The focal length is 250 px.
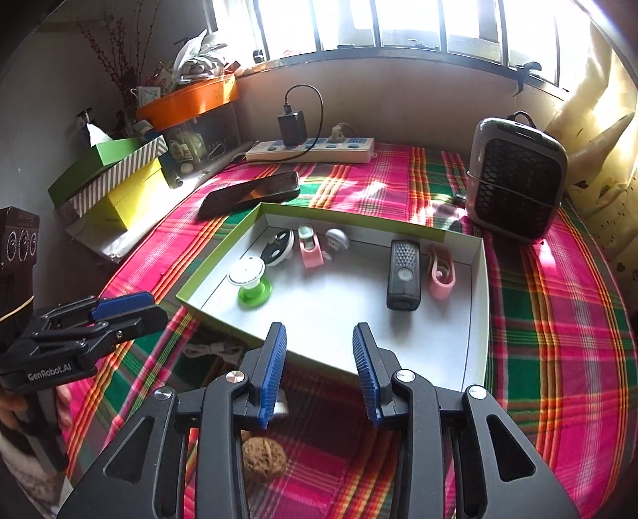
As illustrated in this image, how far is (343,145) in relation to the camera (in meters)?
0.41

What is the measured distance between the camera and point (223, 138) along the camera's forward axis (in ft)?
1.80

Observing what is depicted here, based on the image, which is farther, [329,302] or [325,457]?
[329,302]

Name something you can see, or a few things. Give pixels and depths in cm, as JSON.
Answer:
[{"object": "walnut", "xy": [264, 459], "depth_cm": 10.9}]

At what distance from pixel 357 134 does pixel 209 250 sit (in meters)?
0.42

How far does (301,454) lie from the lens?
5.05 inches

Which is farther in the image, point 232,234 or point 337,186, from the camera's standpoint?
point 337,186

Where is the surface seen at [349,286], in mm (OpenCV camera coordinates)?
(29, 16, 217)

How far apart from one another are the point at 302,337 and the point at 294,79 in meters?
0.58

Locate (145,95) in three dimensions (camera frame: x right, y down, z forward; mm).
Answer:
(-424, -427, 379)

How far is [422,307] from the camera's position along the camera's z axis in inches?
7.49

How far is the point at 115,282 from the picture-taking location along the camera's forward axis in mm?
280

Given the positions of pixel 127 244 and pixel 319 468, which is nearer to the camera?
pixel 319 468

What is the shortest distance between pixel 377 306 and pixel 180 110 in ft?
1.82

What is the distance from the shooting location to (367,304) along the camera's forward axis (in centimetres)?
20.2

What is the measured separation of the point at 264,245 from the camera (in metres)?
0.27

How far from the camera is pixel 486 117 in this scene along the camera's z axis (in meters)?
0.35

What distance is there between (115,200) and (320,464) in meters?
0.51
